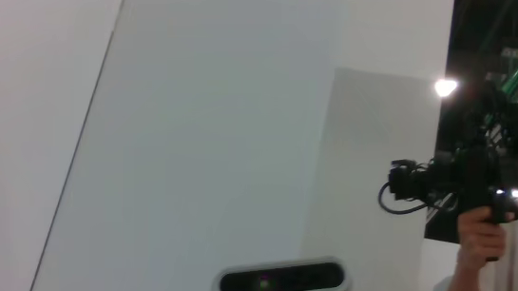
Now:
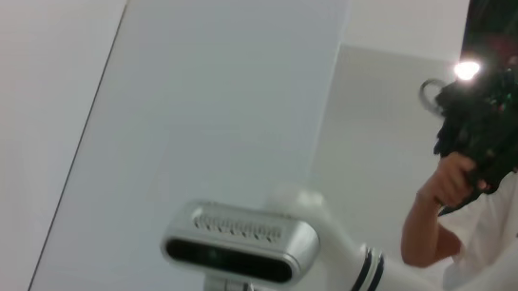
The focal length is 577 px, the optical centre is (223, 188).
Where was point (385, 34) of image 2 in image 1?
[370, 55]
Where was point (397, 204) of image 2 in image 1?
[392, 226]
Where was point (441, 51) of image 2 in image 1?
[426, 69]
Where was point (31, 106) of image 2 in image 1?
[15, 143]
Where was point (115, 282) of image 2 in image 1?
out of view
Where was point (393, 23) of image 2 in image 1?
[378, 43]
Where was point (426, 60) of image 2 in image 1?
[412, 79]
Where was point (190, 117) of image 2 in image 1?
[184, 148]
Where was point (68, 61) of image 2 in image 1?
[54, 94]
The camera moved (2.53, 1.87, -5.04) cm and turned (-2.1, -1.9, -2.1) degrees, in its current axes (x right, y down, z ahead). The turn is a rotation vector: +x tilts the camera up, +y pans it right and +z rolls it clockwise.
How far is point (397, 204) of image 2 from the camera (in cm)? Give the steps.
Match in image 1: (392, 226)
Lens distortion: small
Corrected for the turn = (392, 226) rotated by (2.1, 1.9, 2.1) degrees = (411, 212)
Parallax in x = 411 − 397 = 14 px
Pixels from centre = 411 − 223 = 188 px
Depth = (focal length × move right − pixels from centre × move ahead) ÷ parallax = (577 × 2.53 − 188 × (-5.04)) ÷ 14 = (1459.81 − (-947.52)) ÷ 14 = 2407.33 ÷ 14 = 172.0 cm
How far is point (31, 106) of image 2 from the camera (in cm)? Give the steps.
Match in image 1: (15, 143)
Lens distortion: small
Corrected for the turn = (15, 143) rotated by (2.1, 1.9, 2.1) degrees = (38, 115)
Parallax in y = 115 − 106 = 9 px, too small to triangulate
Depth by eye ≈ 78.3 cm
